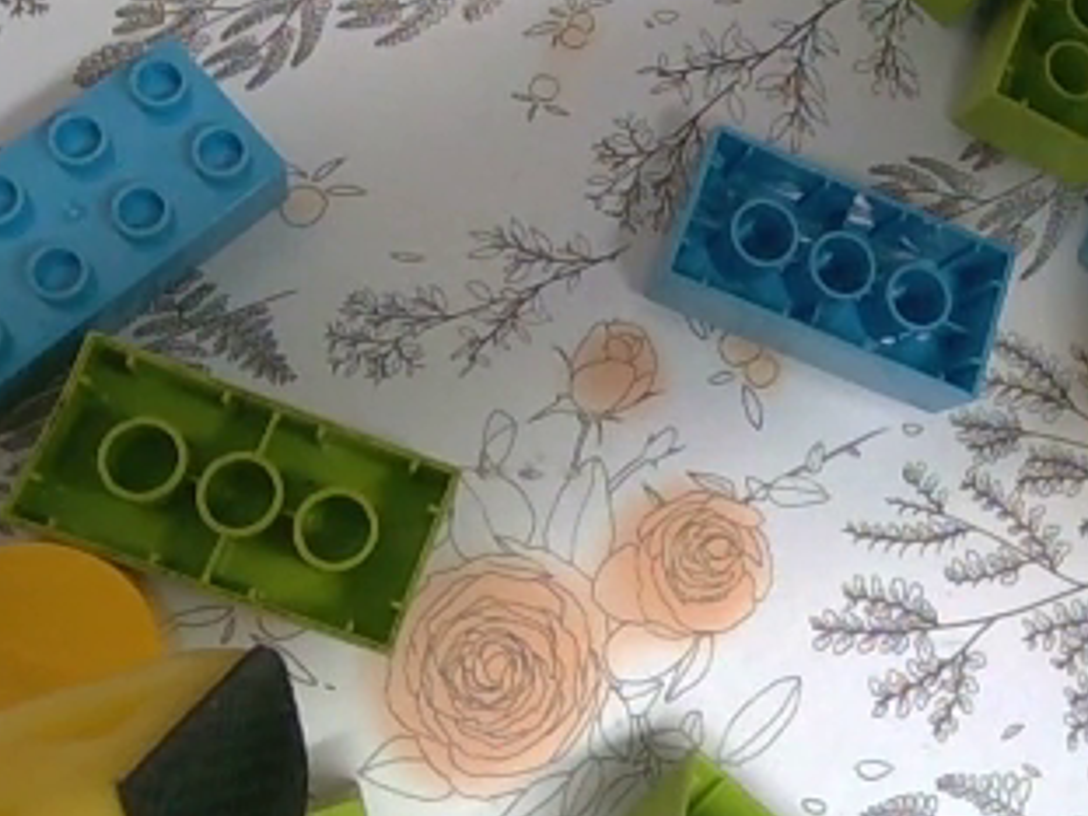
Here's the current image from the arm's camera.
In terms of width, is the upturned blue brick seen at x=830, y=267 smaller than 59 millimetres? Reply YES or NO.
YES

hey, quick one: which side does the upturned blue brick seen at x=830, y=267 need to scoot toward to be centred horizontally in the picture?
left

